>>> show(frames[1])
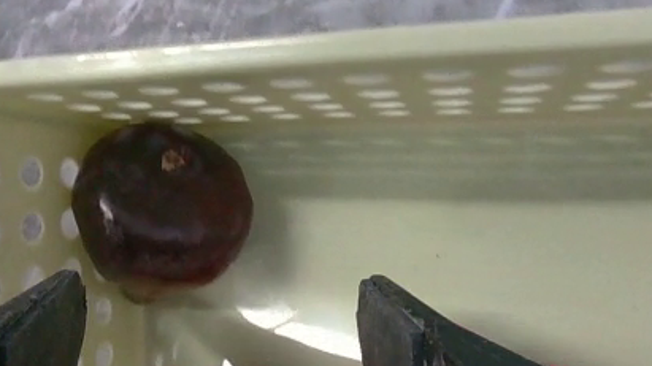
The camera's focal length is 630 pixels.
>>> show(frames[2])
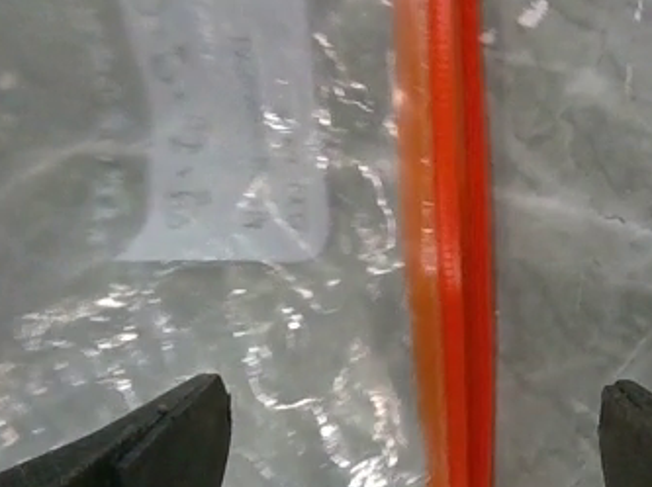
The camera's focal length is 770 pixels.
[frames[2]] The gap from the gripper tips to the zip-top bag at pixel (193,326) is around 7.9 cm.
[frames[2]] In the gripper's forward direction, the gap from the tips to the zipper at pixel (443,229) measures 3.6 cm.
